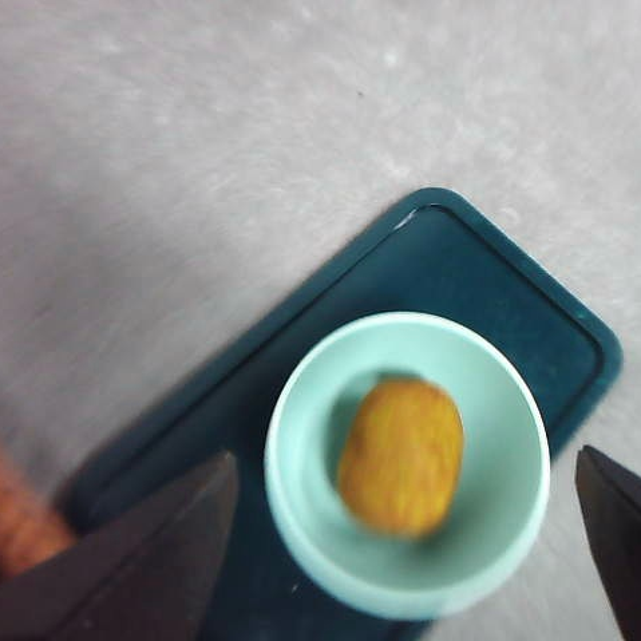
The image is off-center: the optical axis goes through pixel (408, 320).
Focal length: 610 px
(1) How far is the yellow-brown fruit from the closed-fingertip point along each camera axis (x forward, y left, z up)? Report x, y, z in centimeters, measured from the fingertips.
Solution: (14.3, 0.5, -3.0)
